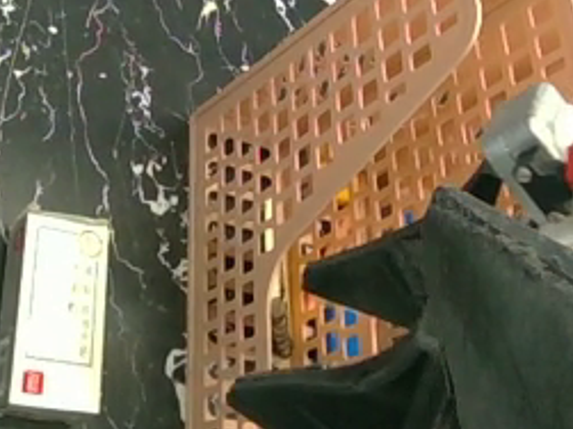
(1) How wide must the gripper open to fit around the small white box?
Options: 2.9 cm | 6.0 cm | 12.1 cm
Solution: 6.0 cm
